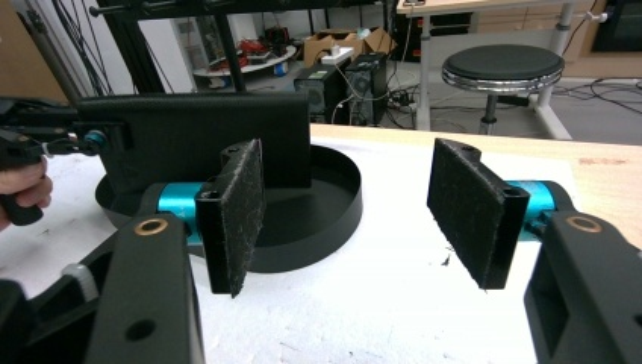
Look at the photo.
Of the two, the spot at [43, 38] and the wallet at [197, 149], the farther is the spot at [43, 38].
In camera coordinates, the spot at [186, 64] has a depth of 243.4 cm.
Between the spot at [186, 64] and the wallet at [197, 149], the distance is 246.0 cm.
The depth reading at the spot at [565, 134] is 141.0 cm.
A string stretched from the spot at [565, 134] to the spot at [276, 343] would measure 164.6 cm.
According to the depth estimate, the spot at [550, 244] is 6.8 cm from the camera.
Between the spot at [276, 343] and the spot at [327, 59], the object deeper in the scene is the spot at [327, 59].
